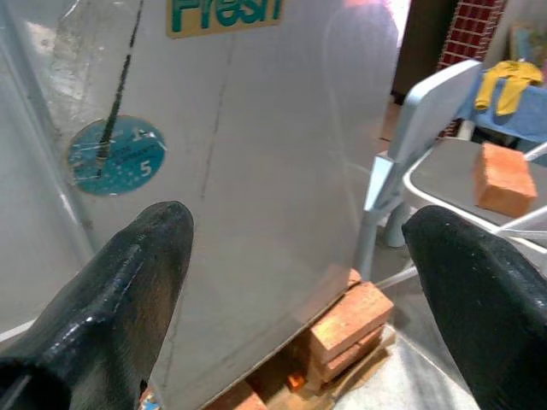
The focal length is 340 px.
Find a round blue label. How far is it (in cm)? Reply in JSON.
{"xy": [113, 156], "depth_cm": 26.0}
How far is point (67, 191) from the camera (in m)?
0.253
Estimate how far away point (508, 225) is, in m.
0.653
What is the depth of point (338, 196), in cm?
54.2
